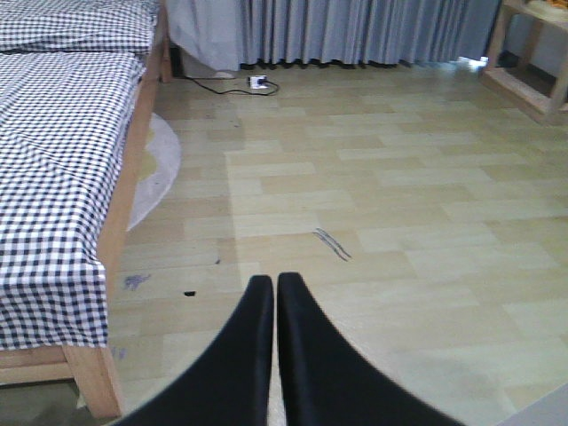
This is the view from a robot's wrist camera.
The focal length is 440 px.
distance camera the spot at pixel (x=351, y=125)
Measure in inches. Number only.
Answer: 80.6
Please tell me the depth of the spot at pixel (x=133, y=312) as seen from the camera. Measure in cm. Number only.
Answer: 112.4
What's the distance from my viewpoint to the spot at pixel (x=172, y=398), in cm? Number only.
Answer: 6.5
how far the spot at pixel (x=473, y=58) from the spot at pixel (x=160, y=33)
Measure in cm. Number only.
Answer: 221.6
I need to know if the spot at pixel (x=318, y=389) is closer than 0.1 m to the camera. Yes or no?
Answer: yes
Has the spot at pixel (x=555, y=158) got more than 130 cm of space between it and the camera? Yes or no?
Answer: yes
